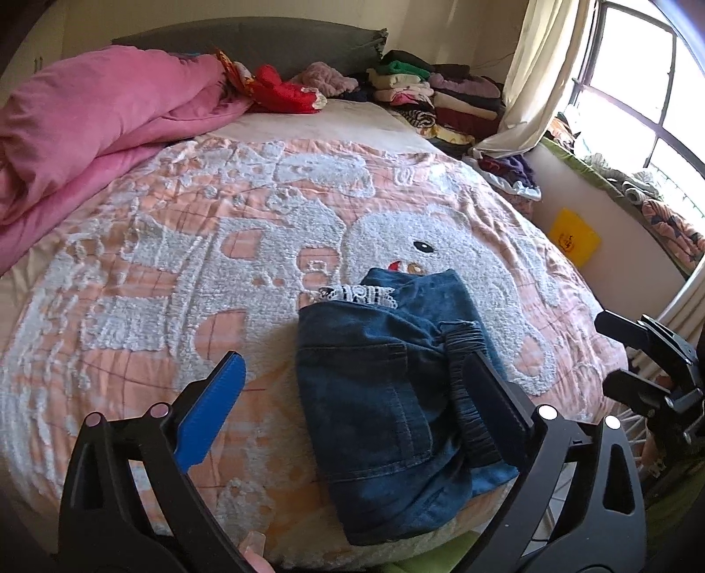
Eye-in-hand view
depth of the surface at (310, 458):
16.8 cm
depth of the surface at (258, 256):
29.3 cm
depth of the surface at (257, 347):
21.7 cm
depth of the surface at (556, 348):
28.4 cm
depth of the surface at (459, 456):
14.5 cm
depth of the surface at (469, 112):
145.6 cm
